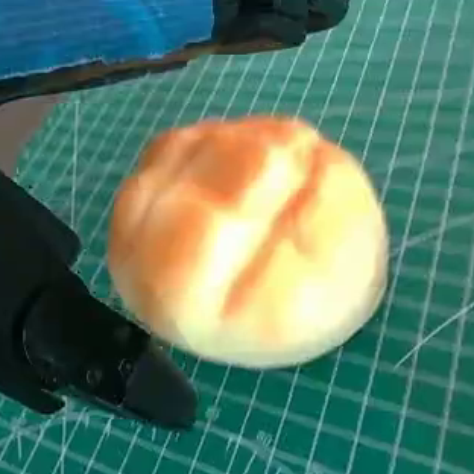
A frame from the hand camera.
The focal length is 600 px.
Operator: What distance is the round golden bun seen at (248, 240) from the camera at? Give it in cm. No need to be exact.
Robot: Maybe 15cm.
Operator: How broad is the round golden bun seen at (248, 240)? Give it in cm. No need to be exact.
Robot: Close to 8cm.
